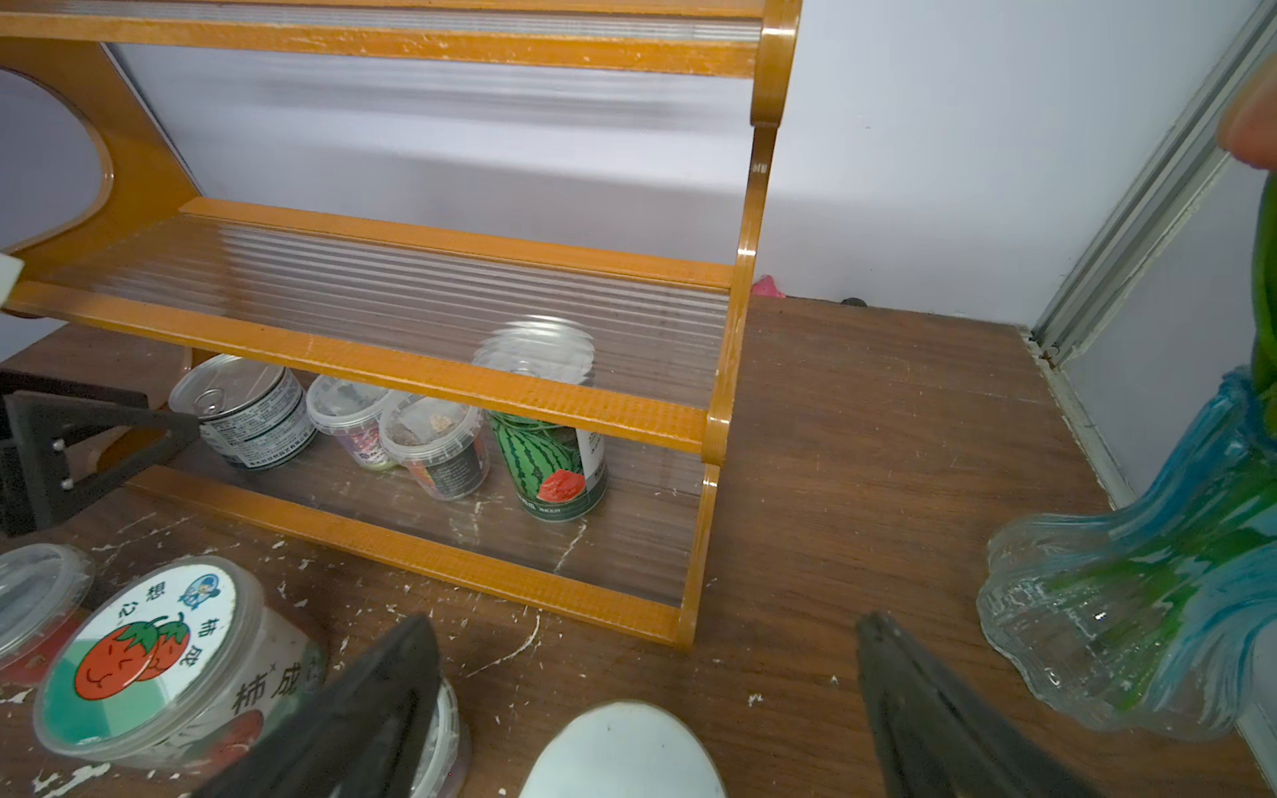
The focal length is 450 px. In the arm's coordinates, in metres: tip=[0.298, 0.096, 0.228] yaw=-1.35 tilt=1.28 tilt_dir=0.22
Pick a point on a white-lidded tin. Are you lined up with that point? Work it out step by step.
White-lidded tin: at (246, 397)
Where the gripper would land if it went straight down: (645, 759)
Offset right in the image ≈ -0.305 m
Offset up in the image ≈ 0.206 m
Image right, in the arm's axes = (cos(yaw), sin(yaw)) = (cos(-1.35), sin(-1.35)) = (0.219, -0.976)
Image up, in the arm's axes = (-sin(yaw), cos(yaw)) = (0.976, 0.219)
Move = offset right × image right + offset up × image up = -0.305 × (0.219, -0.976) + 0.206 × (0.976, 0.219) = (0.134, 0.343) m
New position = tip + move = (0.298, 0.096) + (0.134, 0.343) = (0.432, 0.439) m
Length of the move = √(0.134² + 0.343²) = 0.368 m
Lined up (within 0.02 m)? 0.368 ≥ 0.02, so no
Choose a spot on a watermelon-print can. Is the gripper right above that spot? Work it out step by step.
Watermelon-print can: at (552, 455)
Where the gripper would land if it went straight down: (645, 759)
Offset right in the image ≈ -0.060 m
Offset up in the image ≈ 0.146 m
Image right, in the arm's axes = (cos(yaw), sin(yaw)) = (cos(-1.35), sin(-1.35)) = (0.219, -0.976)
Image up, in the arm's axes = (-sin(yaw), cos(yaw)) = (0.976, 0.219)
Move = offset right × image right + offset up × image up = -0.060 × (0.219, -0.976) + 0.146 × (0.976, 0.219) = (0.129, 0.091) m
New position = tip + move = (0.298, 0.096) + (0.129, 0.091) = (0.427, 0.187) m
Length of the move = √(0.129² + 0.091²) = 0.158 m
Lined up (within 0.02 m)? 0.158 ≥ 0.02, so no
